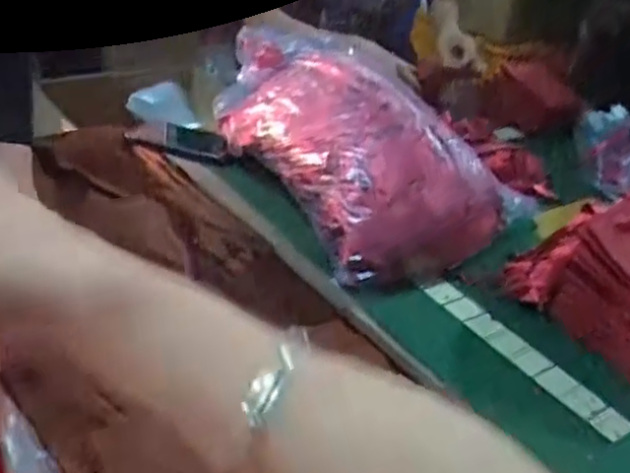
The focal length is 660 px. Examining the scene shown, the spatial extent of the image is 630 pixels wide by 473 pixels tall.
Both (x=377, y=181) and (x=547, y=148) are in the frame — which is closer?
(x=377, y=181)

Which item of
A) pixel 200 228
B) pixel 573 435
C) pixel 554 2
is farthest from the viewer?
pixel 554 2

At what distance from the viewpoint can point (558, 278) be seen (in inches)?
28.39

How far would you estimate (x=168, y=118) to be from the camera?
4.892 ft

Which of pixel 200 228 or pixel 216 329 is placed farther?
pixel 200 228

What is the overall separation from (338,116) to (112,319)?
1.970 feet

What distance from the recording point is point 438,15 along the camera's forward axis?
144.6 centimetres

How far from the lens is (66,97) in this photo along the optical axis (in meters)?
1.69

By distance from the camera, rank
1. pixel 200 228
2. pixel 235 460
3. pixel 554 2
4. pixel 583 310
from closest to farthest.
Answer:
pixel 235 460 < pixel 583 310 < pixel 200 228 < pixel 554 2

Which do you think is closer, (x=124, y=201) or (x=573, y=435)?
(x=573, y=435)

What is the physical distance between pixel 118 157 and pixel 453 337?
1.664 ft

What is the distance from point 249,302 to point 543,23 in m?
1.27

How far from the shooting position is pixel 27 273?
0.22 meters

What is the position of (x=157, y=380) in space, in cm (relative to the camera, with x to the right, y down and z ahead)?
(-5.2, 4.7, 21.9)

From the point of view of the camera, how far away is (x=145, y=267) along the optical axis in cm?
22.3

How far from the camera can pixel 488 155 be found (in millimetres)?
1014

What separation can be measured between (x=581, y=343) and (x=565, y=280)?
2.77 inches

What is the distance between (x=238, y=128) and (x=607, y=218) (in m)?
0.48

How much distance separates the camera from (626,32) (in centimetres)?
134.7

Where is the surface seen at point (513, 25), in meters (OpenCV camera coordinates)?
(0.525, -0.559, 1.759)

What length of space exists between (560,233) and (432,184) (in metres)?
0.15

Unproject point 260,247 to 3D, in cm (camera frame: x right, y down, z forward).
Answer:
(-6.4, 1.3, 78.4)

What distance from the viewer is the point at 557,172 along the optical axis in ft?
4.03
